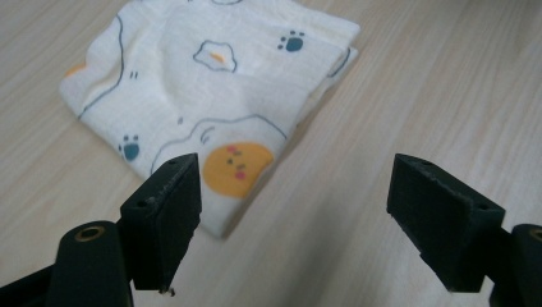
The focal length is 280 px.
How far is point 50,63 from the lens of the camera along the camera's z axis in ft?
0.693

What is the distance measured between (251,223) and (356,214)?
0.053 m

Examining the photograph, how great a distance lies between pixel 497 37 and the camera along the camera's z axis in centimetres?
17.3

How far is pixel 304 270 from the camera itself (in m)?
0.131

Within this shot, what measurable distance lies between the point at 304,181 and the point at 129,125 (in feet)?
0.352

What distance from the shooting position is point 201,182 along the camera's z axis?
146mm

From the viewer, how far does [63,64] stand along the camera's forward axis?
0.209m

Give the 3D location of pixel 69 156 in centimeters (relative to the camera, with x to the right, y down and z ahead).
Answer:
(-12.6, 0.2, 17.4)

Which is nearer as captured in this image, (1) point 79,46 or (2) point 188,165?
(2) point 188,165

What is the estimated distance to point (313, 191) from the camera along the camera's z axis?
0.480ft

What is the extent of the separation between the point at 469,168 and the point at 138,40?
0.713ft

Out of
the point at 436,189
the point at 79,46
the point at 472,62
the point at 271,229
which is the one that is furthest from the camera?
the point at 79,46

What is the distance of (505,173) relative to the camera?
13.9 centimetres

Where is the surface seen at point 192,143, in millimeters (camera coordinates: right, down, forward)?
(-43, -5, 155)

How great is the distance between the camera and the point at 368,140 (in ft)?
0.508

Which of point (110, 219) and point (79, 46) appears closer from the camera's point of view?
point (110, 219)

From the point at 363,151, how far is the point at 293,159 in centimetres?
3.9

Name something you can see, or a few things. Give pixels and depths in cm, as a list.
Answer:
- cloth (211, 96): 16.5 cm
